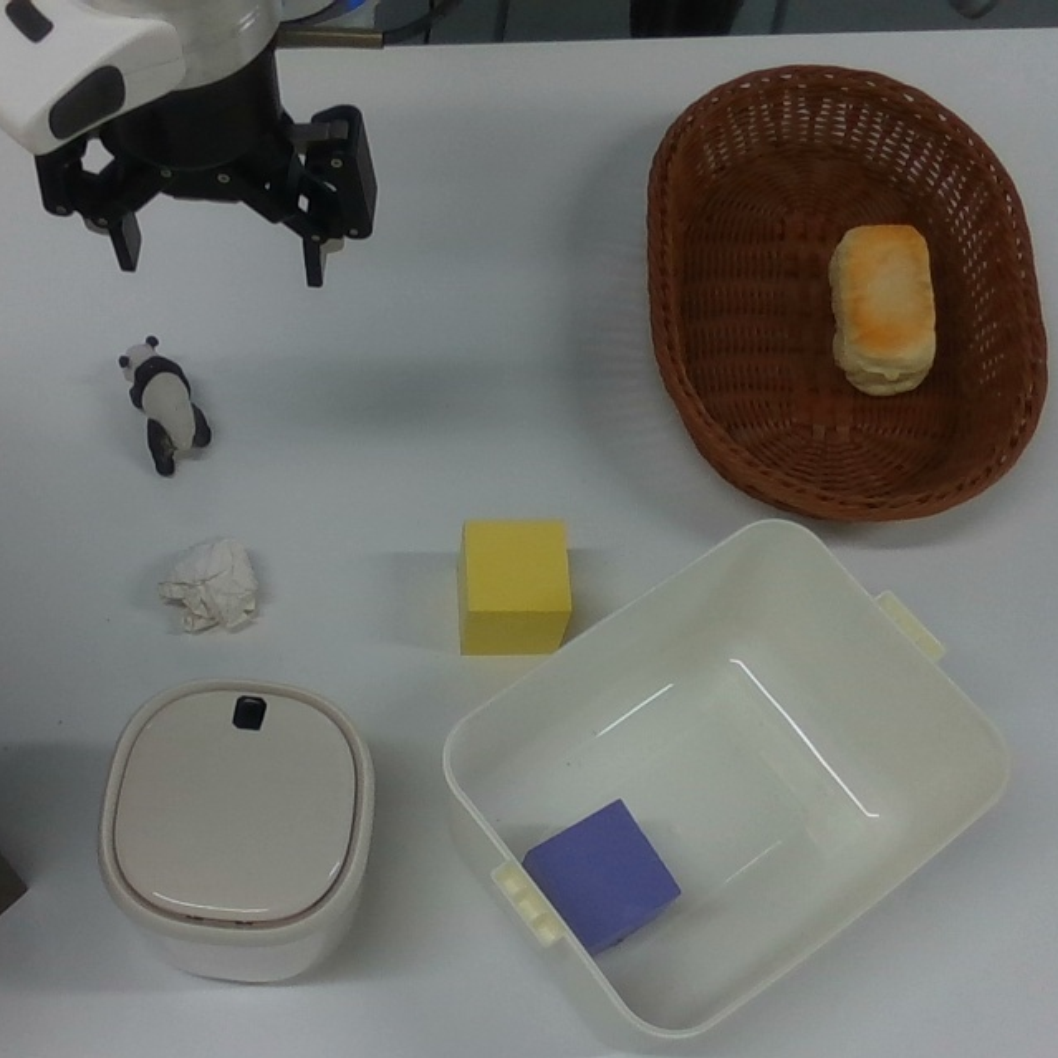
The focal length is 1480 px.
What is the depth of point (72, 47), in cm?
52.4
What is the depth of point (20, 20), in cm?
53.1
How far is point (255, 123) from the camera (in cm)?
60.3
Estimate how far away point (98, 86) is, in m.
0.534
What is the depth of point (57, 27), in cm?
52.6
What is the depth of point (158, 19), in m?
0.523
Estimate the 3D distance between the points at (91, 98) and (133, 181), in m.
0.118
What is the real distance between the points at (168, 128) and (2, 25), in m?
0.077
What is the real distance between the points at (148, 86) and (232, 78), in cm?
4.1
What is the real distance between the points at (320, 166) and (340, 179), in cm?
1.0
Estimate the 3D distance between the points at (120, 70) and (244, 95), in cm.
6.7
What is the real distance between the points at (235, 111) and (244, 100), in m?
0.006
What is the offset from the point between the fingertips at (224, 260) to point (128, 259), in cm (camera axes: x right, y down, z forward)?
-4.6, 0.2, -1.1
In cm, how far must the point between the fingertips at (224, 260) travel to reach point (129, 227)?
4.8
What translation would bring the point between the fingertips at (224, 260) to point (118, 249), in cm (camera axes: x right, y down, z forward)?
-4.9, -0.1, -1.9
